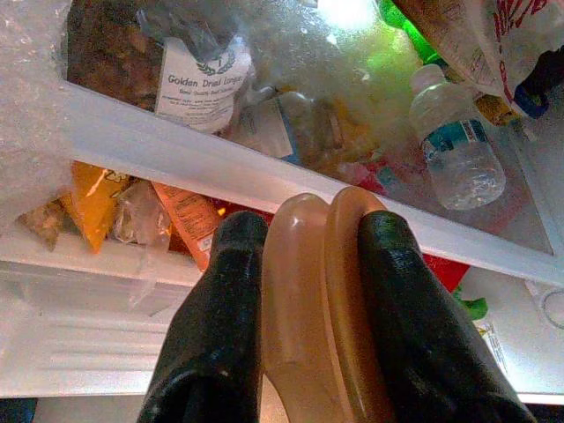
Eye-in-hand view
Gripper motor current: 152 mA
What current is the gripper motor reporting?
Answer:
The gripper motor is reporting 152 mA.
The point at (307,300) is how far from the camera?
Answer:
It's roughly 74mm from the lens.
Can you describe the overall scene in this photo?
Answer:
The photo looks into what appears to be a refrigerator, with a glass shelf and a white lower compartment, both holding bagged and packaged items. A clear plastic bottle lies on the right side of the shelf. A gripper with dark arms and tan, rubbery-looking fingertips reaches in from the bottom.
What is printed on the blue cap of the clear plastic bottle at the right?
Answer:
The bottle's cap isn't blue; it looks whitish or clear.
